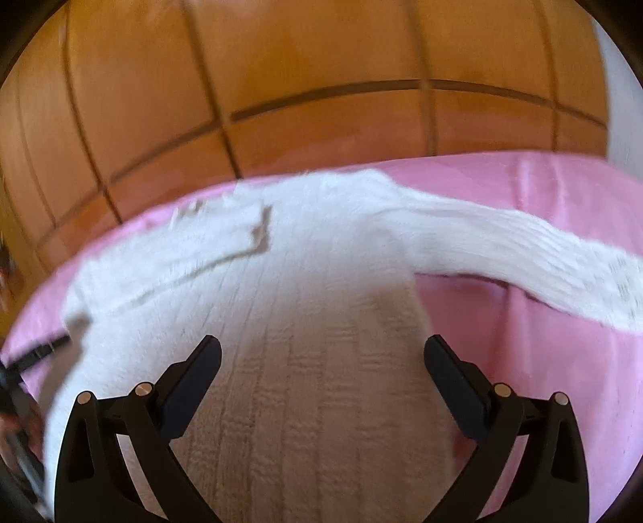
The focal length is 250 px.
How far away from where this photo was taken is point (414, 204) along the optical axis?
9.65 inches

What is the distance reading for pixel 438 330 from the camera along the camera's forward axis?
0.459 feet

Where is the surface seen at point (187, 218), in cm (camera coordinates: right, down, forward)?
(-18.7, -7.9, 31.4)

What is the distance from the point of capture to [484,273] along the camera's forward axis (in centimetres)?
15.6

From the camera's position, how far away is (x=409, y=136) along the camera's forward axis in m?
0.43

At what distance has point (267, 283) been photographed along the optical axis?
7.65 inches

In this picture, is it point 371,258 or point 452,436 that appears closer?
point 452,436

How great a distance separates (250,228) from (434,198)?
203 millimetres

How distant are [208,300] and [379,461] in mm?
173

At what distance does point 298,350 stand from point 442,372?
0.274 ft

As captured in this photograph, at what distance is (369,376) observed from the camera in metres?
0.12

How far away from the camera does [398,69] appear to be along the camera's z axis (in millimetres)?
334

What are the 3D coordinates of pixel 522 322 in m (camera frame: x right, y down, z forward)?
(0.133, 0.032, 0.120)

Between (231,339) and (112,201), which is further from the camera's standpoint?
(112,201)

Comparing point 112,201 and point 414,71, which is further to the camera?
point 112,201

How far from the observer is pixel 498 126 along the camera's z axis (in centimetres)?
38.1

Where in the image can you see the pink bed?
[543,193]

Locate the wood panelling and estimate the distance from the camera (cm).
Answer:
[322,60], 33.0 cm

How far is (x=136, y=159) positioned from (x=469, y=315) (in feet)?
2.13
